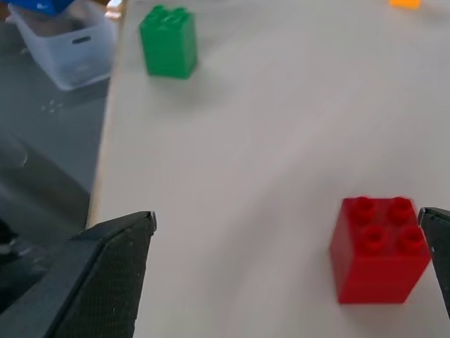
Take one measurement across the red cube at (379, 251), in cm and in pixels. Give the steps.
Actual size ≈ 4.6 cm
Opposite edges: (379, 198), (379, 302)
Apparent size = 302 − 198 = 104 px
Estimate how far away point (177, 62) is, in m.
0.280
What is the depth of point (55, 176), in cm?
46.8
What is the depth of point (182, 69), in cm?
28.5
